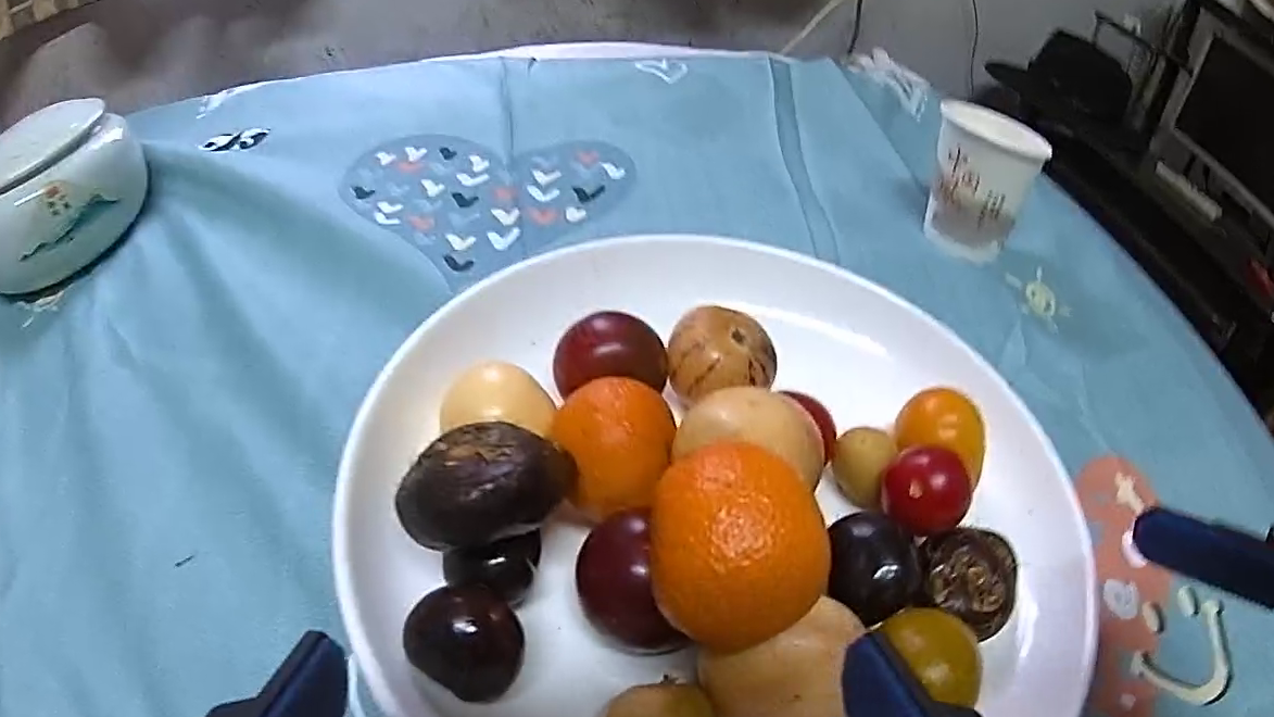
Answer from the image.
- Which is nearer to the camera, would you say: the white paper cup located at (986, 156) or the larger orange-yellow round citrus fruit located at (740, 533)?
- the larger orange-yellow round citrus fruit
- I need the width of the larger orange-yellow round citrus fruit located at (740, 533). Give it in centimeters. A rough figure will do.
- 4 centimeters
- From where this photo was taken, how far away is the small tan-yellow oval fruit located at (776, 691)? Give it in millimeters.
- 154 millimeters
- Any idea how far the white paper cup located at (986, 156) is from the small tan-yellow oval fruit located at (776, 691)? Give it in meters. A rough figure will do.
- 0.31 meters
